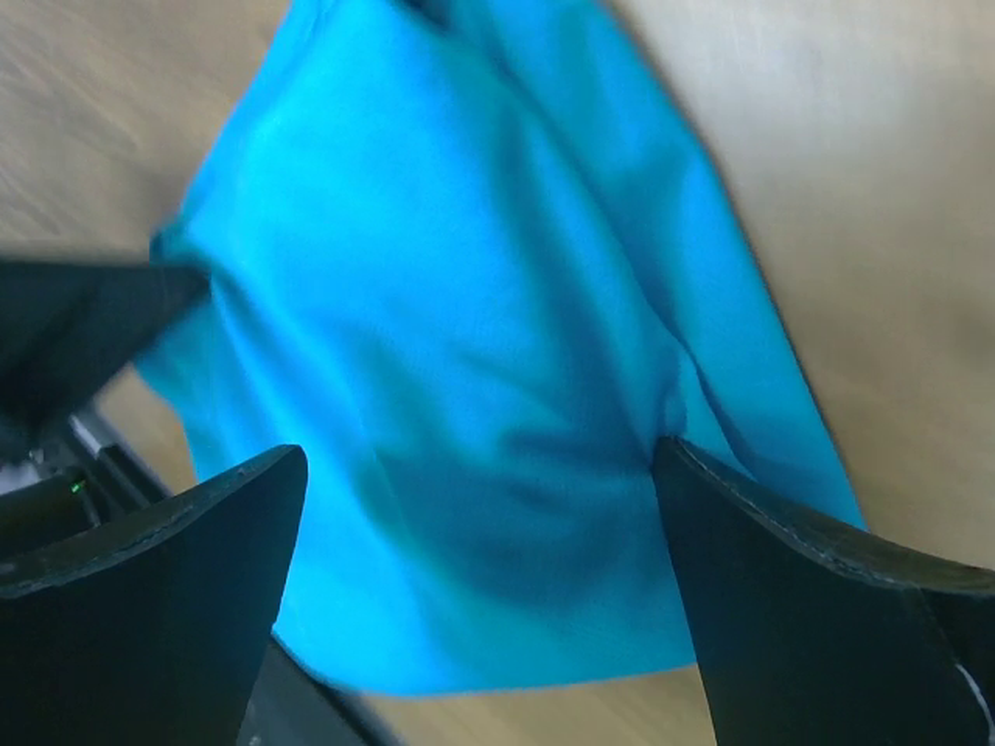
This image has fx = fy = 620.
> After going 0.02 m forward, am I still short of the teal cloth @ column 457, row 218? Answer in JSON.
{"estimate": true}
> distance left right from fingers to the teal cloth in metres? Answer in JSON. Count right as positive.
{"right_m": -0.005}
